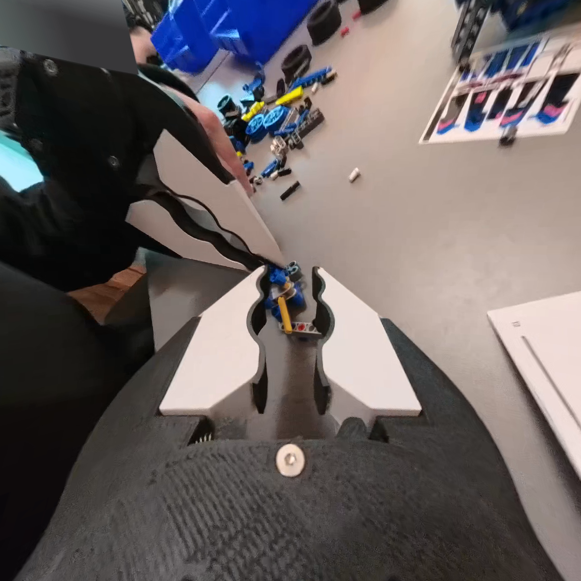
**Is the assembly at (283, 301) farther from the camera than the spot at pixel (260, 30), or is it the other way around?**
spot at pixel (260, 30)

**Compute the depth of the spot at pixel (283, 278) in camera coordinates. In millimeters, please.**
170

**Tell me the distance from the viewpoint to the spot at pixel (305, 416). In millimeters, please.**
156

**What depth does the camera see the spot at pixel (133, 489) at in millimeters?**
45

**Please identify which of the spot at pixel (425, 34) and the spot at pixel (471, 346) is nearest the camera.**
spot at pixel (471, 346)

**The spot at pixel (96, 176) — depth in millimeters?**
139

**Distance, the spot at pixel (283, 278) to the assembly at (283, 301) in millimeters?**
16

